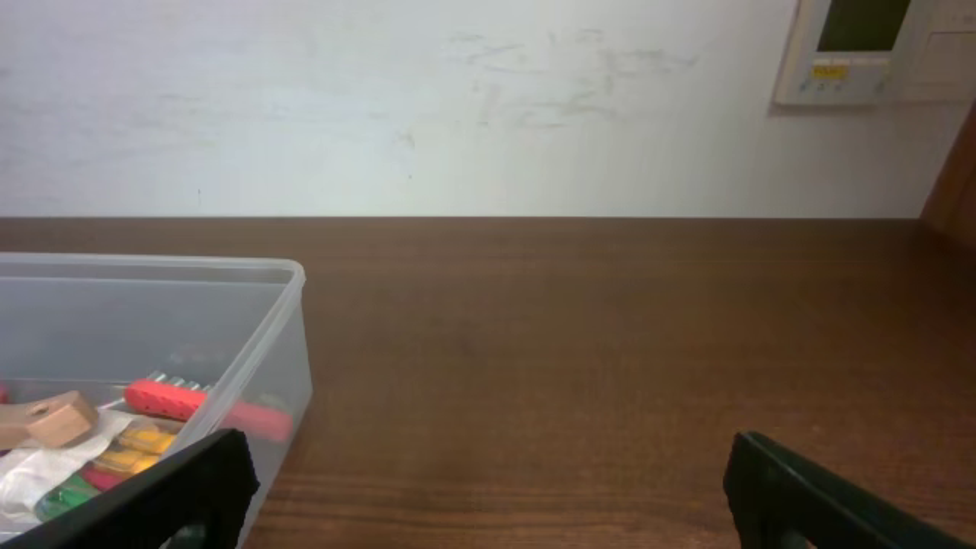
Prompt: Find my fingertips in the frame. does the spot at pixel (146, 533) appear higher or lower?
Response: The spot at pixel (146, 533) is lower in the frame.

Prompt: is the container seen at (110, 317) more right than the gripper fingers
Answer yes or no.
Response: no

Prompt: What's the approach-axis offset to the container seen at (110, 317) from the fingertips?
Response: Estimated 21.3 centimeters.

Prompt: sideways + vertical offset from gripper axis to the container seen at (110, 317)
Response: It's 25.1 centimeters to the left and 9.3 centimeters down in the gripper's frame.

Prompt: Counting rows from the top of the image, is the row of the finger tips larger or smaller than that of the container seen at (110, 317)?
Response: The row number is larger for the finger tips.

